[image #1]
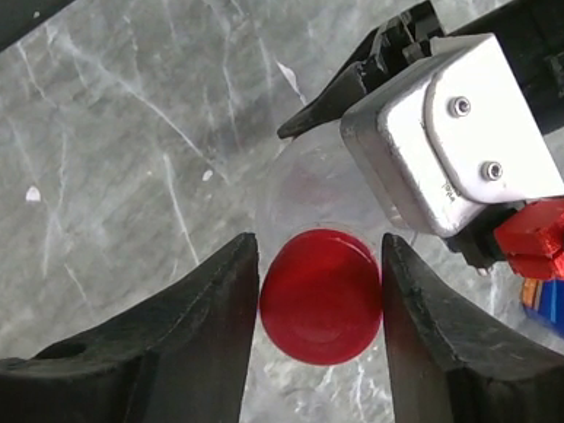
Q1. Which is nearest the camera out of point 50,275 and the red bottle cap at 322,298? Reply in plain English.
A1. Pretty sure it's the red bottle cap at 322,298.

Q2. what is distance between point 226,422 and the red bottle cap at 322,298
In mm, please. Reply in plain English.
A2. I'd say 40 millimetres.

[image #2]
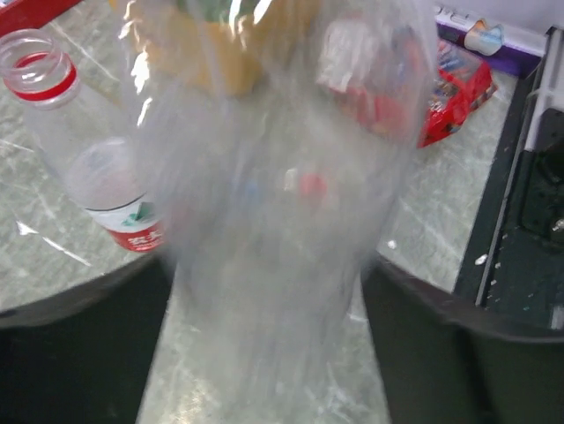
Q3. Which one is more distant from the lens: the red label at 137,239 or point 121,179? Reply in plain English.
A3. Farther: the red label at 137,239

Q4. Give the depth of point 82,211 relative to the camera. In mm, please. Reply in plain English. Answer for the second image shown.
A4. Somewhere near 368 millimetres.

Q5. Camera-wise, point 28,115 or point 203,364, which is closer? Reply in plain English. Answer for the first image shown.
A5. Point 203,364 is closest.

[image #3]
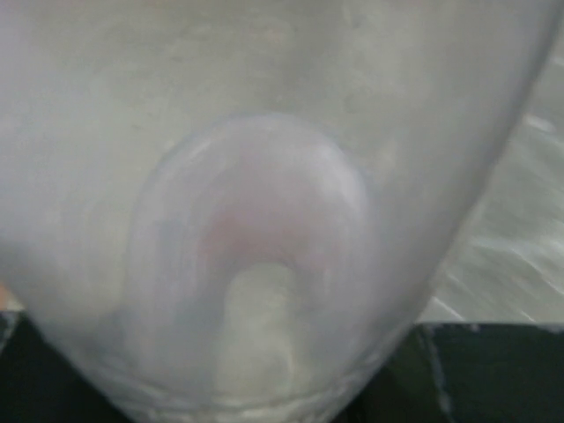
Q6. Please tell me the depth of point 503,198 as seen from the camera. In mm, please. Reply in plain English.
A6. 222 millimetres.

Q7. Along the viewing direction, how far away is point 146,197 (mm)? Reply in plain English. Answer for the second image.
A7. 244 millimetres from the camera.

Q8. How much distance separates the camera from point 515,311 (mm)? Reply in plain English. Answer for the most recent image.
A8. Somewhere near 207 millimetres.

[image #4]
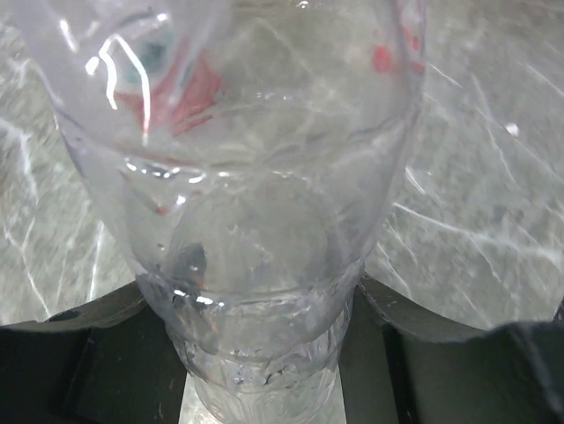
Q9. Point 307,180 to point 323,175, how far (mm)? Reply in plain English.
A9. Roughly 13 millimetres in a straight line.

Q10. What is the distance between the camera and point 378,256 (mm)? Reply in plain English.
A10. Looks like 238 millimetres.

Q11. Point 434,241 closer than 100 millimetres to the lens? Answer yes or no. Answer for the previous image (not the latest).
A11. no

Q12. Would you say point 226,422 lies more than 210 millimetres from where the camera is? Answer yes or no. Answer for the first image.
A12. no

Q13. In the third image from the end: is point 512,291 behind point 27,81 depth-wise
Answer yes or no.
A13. yes

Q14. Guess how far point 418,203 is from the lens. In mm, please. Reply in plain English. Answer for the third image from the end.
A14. It's roughly 389 millimetres from the lens.

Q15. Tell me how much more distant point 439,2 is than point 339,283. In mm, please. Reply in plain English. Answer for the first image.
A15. 270 millimetres behind.

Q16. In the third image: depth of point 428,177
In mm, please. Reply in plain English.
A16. 232 millimetres, roughly.

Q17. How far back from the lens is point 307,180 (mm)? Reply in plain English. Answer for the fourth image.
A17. Approximately 264 millimetres.

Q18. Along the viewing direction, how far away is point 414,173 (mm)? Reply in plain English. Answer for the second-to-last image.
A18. The depth is 233 millimetres.

